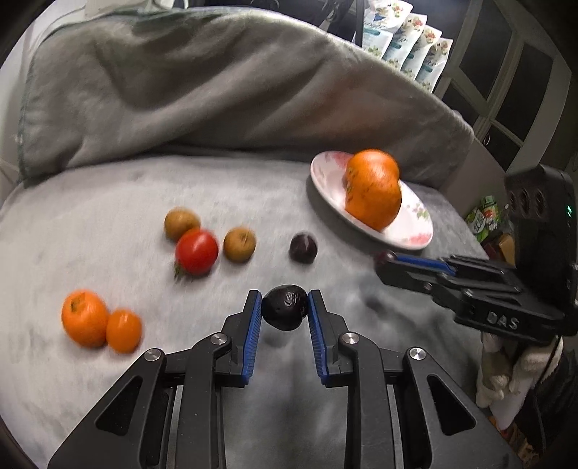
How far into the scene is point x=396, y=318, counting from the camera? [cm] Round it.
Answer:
17 cm.
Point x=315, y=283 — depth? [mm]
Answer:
178 mm.
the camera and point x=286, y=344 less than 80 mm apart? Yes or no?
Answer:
No.
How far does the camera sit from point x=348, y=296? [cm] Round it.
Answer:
18 cm.
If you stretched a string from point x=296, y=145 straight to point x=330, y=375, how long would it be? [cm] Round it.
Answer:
29 cm.
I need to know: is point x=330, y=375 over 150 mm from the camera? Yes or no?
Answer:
No.
